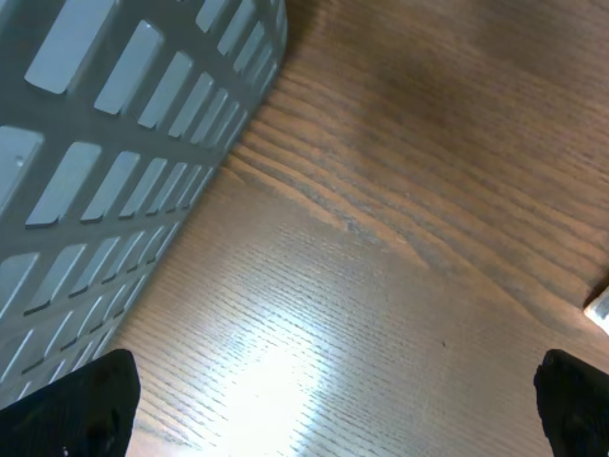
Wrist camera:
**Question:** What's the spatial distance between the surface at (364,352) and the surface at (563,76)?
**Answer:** ~8.6 inches

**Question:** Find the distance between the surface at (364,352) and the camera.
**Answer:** ~10.7 inches

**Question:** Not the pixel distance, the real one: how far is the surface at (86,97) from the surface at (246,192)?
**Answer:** ~6.9 inches

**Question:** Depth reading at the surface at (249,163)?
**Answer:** ~11.0 inches

